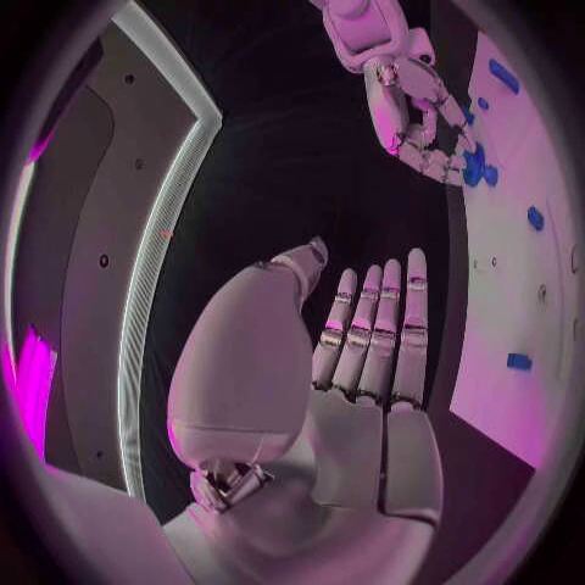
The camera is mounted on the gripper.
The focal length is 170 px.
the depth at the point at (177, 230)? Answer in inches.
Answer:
I'd say 44.9 in.
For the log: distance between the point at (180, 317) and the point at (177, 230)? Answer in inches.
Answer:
roughly 25.0 in
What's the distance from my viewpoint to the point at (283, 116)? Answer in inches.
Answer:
Around 32.8 in.
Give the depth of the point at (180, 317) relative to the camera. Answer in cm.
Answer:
It's about 92.6 cm away.
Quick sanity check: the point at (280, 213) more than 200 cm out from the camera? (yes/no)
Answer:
No.
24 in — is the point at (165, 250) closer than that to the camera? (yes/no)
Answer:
No.
